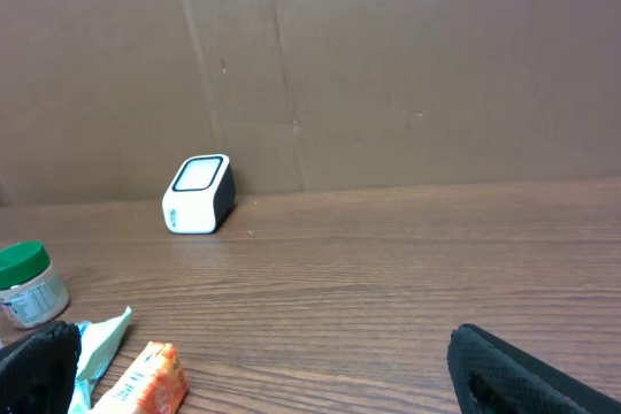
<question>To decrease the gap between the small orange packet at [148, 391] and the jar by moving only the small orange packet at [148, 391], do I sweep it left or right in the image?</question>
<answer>left</answer>
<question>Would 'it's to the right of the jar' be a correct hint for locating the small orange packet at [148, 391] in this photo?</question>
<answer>yes</answer>
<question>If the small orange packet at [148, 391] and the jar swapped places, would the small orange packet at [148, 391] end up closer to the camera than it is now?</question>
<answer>no</answer>
